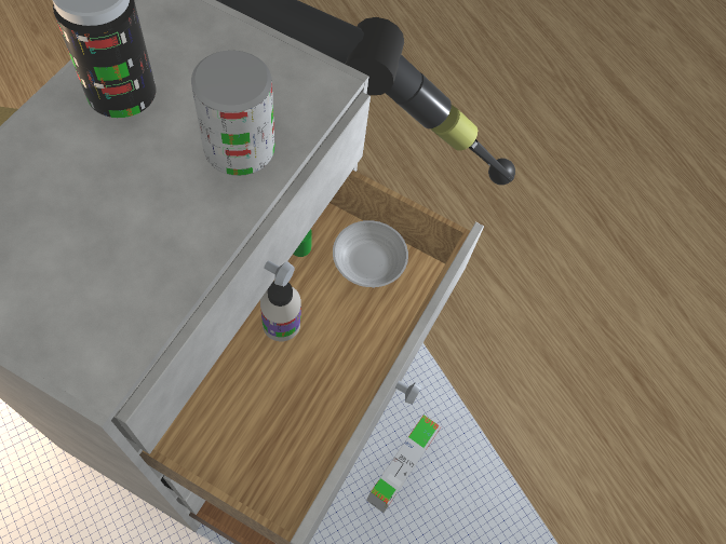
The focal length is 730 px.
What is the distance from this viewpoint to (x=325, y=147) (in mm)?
799

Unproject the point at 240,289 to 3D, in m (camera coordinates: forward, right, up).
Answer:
(0.753, -0.126, -0.018)

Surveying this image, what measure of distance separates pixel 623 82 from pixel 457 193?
32.57 inches

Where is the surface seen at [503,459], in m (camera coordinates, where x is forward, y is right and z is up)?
(1.969, 0.382, -0.508)

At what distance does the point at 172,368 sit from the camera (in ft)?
2.243

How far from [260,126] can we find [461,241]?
341 mm

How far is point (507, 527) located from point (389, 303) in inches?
20.86

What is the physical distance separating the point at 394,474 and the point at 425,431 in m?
0.091

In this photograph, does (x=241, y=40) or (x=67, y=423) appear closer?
(x=67, y=423)

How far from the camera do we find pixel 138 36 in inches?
27.92

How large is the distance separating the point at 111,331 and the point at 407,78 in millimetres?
525

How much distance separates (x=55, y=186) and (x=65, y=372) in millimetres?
200

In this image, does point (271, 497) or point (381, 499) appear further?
point (381, 499)

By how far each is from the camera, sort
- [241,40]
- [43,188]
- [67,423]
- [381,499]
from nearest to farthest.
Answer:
1. [43,188]
2. [67,423]
3. [241,40]
4. [381,499]

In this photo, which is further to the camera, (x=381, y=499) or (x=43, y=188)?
(x=381, y=499)

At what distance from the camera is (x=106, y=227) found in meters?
0.719

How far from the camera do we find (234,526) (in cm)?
121.7

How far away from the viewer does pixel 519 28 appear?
271.3 centimetres

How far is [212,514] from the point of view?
4.012ft

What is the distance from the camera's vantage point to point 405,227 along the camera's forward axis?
100.4 centimetres

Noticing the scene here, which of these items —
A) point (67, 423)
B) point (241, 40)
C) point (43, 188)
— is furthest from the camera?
point (241, 40)

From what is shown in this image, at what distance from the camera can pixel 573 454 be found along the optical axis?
1989mm

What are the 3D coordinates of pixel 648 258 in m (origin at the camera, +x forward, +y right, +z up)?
(2.299, 0.908, 0.043)
